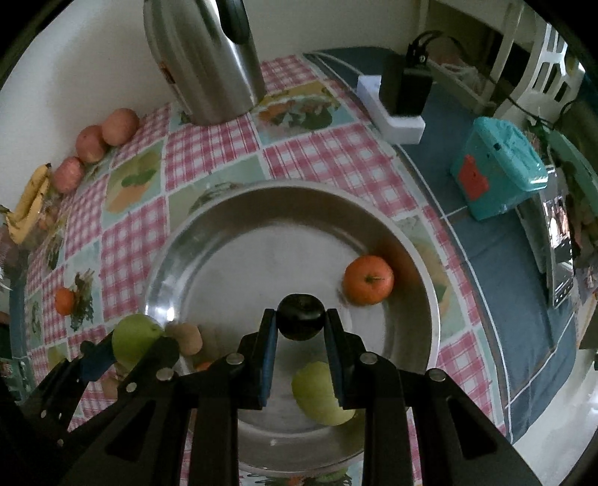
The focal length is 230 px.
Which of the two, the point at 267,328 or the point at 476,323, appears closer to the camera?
the point at 267,328

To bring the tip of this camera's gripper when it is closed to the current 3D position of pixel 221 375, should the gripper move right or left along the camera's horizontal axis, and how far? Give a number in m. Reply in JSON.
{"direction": "left", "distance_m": 0.027}

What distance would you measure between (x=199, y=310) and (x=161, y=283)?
41mm

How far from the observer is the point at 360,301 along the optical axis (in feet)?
0.517

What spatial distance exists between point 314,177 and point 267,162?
0.054m

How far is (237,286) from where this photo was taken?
0.621ft

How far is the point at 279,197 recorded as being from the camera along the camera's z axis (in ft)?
0.599

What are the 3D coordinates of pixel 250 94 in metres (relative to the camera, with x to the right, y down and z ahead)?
(-0.063, -0.215, 0.243)

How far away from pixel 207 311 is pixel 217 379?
0.131 m

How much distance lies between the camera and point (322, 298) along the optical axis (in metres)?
0.180

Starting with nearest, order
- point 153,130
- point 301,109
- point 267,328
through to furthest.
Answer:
point 267,328 < point 301,109 < point 153,130

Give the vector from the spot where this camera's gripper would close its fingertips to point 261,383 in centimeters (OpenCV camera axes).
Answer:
(-1.4, 0.6, -6.0)

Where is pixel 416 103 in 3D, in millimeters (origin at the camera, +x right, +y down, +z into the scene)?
(122, -157, 172)

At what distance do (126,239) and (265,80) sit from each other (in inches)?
12.23

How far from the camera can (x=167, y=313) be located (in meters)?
0.175

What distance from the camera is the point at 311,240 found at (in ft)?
0.630

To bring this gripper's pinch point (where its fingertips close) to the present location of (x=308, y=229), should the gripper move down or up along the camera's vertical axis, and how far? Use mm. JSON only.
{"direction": "up", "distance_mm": 59}

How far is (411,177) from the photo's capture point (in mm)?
204

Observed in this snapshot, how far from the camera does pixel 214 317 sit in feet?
0.599

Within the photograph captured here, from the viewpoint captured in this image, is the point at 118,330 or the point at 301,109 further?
the point at 301,109

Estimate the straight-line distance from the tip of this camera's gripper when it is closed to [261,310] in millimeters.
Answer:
62

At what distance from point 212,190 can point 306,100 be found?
0.569 feet

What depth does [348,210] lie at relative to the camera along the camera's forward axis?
172mm

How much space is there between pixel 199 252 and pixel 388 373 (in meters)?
0.177

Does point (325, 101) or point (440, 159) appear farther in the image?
point (325, 101)

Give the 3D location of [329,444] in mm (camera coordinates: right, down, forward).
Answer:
(24, 143, 130)

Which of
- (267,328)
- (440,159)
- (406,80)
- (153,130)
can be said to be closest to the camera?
(267,328)
